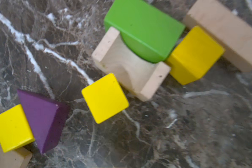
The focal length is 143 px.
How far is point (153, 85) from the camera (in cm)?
11.4
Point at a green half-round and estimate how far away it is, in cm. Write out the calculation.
Pixel: (142, 25)
Endpoints: (109, 9), (173, 47)
Size in pixels = sqrt((173 - 109)^2 + (47 - 9)^2) = 74 px
Actual size ≈ 6.1 cm
Depth = focal length * actual size / size in pixels = 143 * 6.1 / 74 = 11.8 cm
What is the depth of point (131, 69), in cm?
13.4
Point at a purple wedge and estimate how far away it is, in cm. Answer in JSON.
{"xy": [46, 120], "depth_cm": 12.0}
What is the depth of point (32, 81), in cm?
15.3
